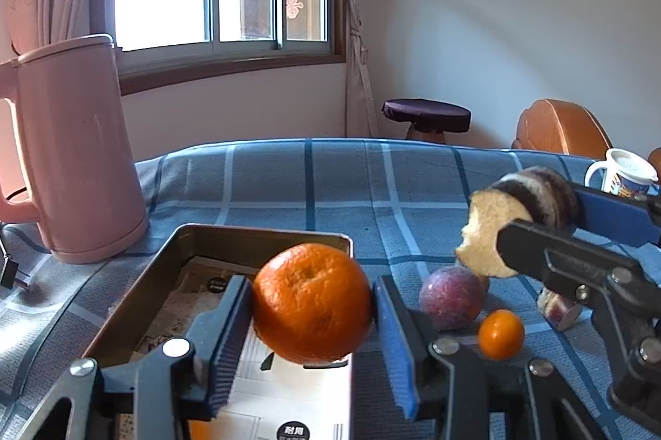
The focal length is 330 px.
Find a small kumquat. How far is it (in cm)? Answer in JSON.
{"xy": [501, 334], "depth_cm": 18.2}
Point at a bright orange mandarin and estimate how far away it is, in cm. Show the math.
Position in the image: (311, 302)
Edge pixels: (253, 305), (371, 303)
Span in the image = √((371 − 253)² + (305 − 303)²) = 118 px
True span ≈ 4.1 cm
Depth = focal length × true span / span in the image = 330 × 4.1 / 118 = 11.5 cm
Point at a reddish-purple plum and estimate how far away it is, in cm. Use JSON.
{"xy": [451, 298], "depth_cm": 20.3}
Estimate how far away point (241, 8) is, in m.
1.45
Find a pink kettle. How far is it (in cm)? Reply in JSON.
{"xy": [68, 151], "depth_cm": 25.3}
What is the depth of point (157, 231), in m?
0.35
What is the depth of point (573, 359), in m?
0.17
